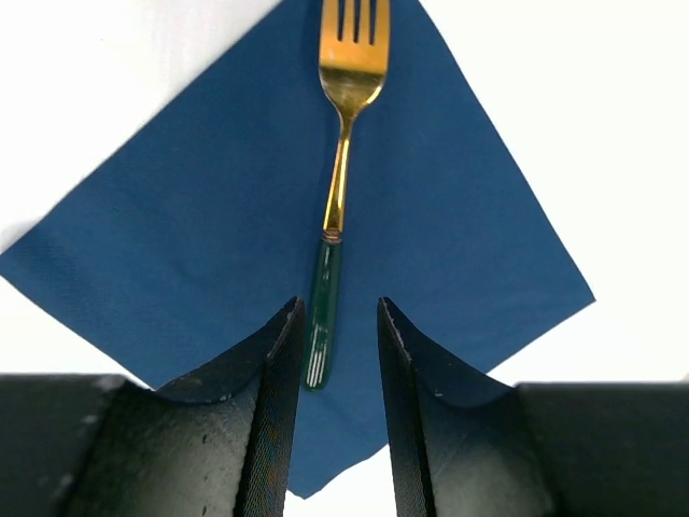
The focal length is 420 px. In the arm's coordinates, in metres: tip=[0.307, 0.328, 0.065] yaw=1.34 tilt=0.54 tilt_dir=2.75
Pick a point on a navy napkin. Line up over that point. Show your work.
Navy napkin: pixel (162, 248)
Going straight down, the gripper lands at: (330, 263)
Error right in the image ≈ -0.074 m
Error up in the image ≈ 0.008 m
Image right, in the arm's axes = (cos(yaw), sin(yaw)) = (cos(1.34), sin(1.34)) = (0.229, 0.973)
Image up, in the arm's axes = (-sin(yaw), cos(yaw)) = (-0.973, 0.229)
Move = error right * image right + error up * image up = -0.074 * (0.229, 0.973) + 0.008 * (-0.973, 0.229) = (-0.025, -0.070) m
New position = tip + move = (0.307, 0.328) + (-0.025, -0.070) = (0.282, 0.258) m
Distance to move = sqrt((-0.025)^2 + (-0.070)^2) = 0.074 m
Already lined up (within 0.02 m)? 0.074 >= 0.02, so no
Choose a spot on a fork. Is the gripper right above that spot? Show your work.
Fork: pixel (336, 215)
Going straight down, the gripper lands at: (330, 263)
Error right in the image ≈ 0.003 m
Error up in the image ≈ 0.022 m
Image right, in the arm's axes = (cos(yaw), sin(yaw)) = (cos(1.34), sin(1.34)) = (0.229, 0.973)
Image up, in the arm's axes = (-sin(yaw), cos(yaw)) = (-0.973, 0.229)
Move = error right * image right + error up * image up = 0.003 * (0.229, 0.973) + 0.022 * (-0.973, 0.229) = (-0.021, 0.008) m
New position = tip + move = (0.307, 0.328) + (-0.021, 0.008) = (0.286, 0.336) m
Distance to move = sqrt((-0.021)^2 + 0.008^2) = 0.022 m
Lined up (within 0.02 m)? 0.022 >= 0.02, so no
